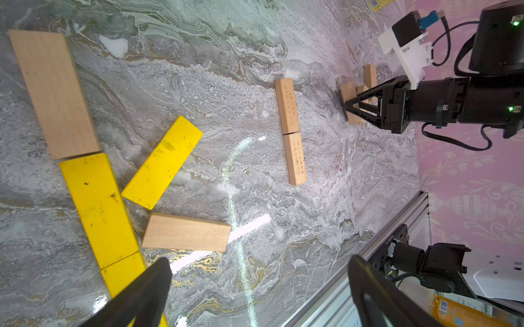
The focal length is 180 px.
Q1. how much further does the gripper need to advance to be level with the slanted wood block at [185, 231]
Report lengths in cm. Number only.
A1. 8

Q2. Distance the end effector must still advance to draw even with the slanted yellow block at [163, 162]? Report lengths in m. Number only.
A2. 0.10

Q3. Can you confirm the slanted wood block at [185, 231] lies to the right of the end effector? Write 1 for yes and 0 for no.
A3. 0

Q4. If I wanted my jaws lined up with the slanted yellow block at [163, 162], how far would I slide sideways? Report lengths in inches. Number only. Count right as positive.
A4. -4

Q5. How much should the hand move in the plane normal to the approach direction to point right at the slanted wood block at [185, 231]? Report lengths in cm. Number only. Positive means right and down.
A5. [-8, 6]

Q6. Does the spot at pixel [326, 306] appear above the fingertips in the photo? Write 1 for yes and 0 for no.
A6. 0

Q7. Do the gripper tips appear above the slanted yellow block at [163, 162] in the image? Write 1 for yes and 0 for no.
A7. 0

